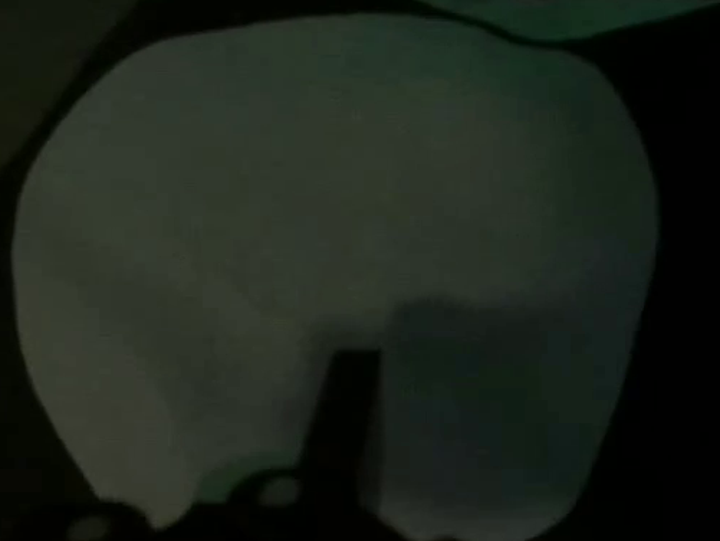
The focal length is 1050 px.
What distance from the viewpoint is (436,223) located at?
0.620 feet

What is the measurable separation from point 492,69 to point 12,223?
0.310ft

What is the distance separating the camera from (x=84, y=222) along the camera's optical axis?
19.9 cm

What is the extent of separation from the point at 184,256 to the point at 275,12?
5.5 cm

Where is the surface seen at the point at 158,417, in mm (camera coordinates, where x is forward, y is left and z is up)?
(190, 35, -26)

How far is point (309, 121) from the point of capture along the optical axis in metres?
0.196

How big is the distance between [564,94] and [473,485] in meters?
0.074

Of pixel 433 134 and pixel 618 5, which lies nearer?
pixel 433 134

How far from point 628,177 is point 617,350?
1.28 inches

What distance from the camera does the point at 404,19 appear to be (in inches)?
7.99

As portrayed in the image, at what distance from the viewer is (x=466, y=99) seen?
0.635 ft

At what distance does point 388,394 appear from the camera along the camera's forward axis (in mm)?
184

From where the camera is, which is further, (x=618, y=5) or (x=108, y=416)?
(x=618, y=5)

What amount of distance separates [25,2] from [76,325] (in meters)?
0.079

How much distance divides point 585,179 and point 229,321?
70mm

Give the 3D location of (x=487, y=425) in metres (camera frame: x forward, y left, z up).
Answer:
(0.188, -0.023, -0.028)

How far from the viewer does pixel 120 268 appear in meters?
0.195

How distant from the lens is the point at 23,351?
0.199m

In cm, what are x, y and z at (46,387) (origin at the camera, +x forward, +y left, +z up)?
(19.7, 5.6, -2.1)

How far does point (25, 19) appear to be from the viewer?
0.747 feet
